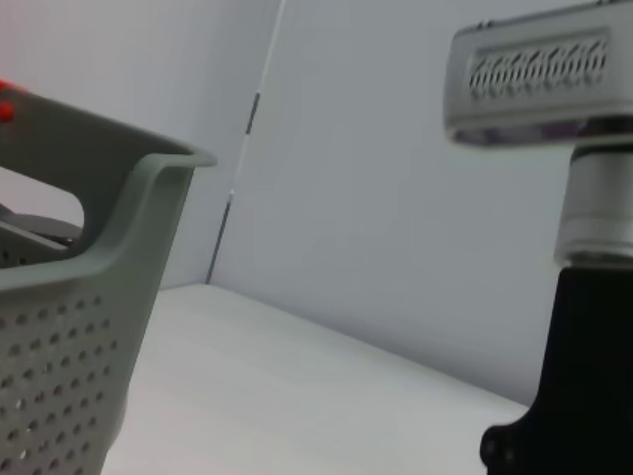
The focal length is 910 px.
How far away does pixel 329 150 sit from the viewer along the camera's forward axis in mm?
926

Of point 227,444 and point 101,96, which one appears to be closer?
point 227,444

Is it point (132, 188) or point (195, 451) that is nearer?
point (132, 188)

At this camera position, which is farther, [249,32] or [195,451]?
[249,32]

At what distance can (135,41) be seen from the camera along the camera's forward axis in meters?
0.728

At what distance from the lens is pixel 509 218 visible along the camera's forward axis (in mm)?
877

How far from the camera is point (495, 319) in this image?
88.8 cm

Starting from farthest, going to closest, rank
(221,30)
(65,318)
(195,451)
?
(221,30) > (195,451) > (65,318)

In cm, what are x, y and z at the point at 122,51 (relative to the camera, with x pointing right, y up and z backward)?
(-15.2, 14.6, -71.7)

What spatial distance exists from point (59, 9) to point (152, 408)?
0.925 feet

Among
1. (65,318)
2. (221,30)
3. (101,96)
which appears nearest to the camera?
(65,318)

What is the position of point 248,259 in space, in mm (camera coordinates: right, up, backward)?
(-72, -24, -961)

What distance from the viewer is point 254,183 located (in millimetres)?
952

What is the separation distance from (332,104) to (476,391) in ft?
1.039

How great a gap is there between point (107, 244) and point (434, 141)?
0.623 m

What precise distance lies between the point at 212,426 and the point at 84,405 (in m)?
0.282

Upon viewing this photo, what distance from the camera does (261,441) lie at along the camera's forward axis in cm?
61.1

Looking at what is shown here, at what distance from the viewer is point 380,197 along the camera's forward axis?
2.997 feet

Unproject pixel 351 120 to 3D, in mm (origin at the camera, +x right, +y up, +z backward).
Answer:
(36, 118, -917)

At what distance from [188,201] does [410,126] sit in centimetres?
23.0

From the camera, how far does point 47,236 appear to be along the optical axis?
47.2 centimetres

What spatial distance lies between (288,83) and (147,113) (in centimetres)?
20.2

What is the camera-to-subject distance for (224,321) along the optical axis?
33.62 inches
